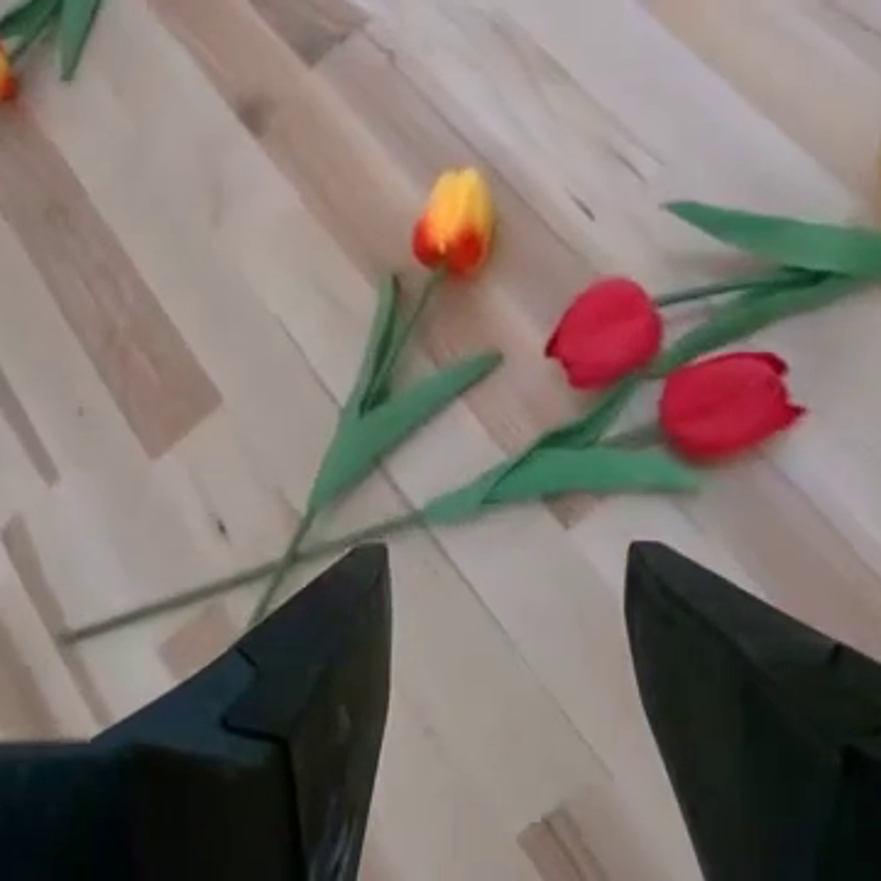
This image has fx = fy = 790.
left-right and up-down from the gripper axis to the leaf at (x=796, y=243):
5.0 inches right and 0.8 inches up
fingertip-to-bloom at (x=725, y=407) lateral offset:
3.7 inches right
